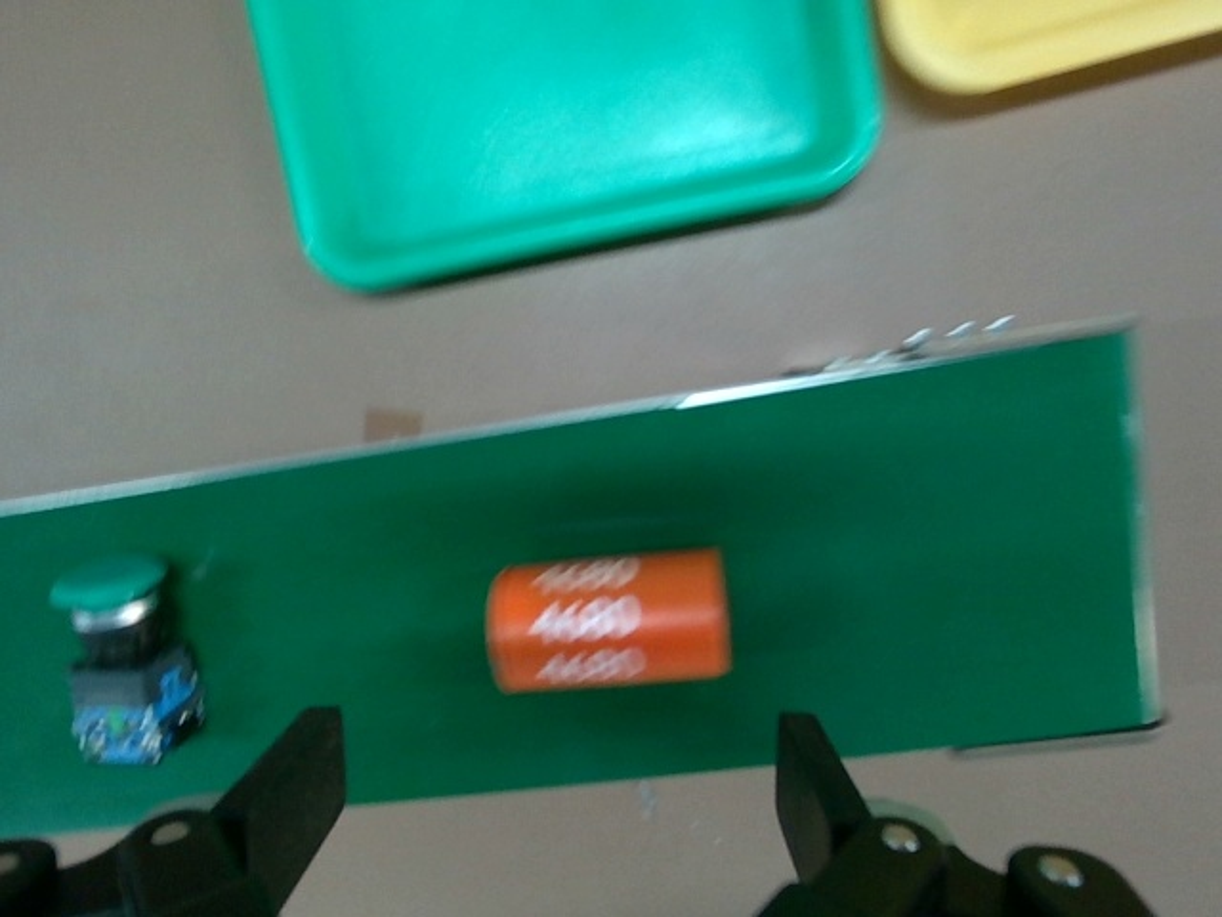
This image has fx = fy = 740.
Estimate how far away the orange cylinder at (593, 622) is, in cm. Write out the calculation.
Real size ≈ 8.4 cm
Edge pixels: (488, 630), (726, 612)
Apparent size = √((726 - 488)² + (630 - 612)²) = 239 px
Depth = focal length · real size / apparent size = 740 · 8.4 / 239 = 26.0 cm
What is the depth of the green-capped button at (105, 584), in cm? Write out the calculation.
Real size ≈ 5.0 cm
Edge pixels: (53, 602), (165, 565)
Apparent size = √((165 - 53)² + (602 - 565)²) = 118 px
Depth = focal length · real size / apparent size = 740 · 5.0 / 118 = 31.4 cm
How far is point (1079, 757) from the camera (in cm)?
34.8
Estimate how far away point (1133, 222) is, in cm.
31.2
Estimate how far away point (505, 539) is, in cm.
28.9
